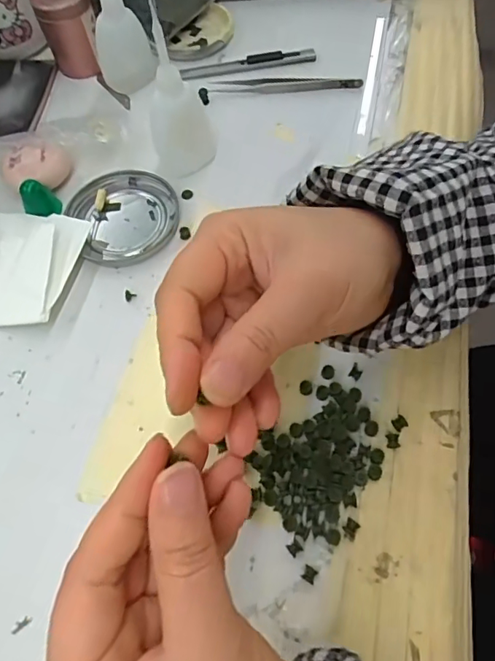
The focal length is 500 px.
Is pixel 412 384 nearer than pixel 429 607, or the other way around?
pixel 429 607

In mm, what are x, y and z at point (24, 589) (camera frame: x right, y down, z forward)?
(-108, 124, 269)

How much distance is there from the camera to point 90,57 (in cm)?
41.8

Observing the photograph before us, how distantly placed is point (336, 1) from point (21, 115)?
323 millimetres

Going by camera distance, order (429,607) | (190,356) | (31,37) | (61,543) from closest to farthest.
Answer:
(190,356) → (429,607) → (61,543) → (31,37)

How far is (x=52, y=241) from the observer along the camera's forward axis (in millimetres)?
332

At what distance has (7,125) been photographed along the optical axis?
1.305 feet

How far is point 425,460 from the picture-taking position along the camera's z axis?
0.279m

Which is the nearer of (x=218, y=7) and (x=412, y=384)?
(x=412, y=384)

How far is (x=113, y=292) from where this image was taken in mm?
335

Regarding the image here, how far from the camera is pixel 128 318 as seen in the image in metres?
0.325

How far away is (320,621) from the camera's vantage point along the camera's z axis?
25.2 cm

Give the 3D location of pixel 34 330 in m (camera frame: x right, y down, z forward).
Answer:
(-0.133, -0.001, 0.326)

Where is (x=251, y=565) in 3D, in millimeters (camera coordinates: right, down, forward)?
(2, 114, 264)

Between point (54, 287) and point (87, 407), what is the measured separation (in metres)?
0.078

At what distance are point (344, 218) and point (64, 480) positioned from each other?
0.206 metres

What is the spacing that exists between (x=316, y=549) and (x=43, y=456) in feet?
0.512

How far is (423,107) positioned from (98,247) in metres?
0.305

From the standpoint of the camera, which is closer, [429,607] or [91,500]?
[429,607]

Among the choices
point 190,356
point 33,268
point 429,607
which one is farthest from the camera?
point 33,268

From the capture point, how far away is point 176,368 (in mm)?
171

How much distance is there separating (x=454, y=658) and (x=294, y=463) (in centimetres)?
10.8

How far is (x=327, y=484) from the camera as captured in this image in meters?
0.271
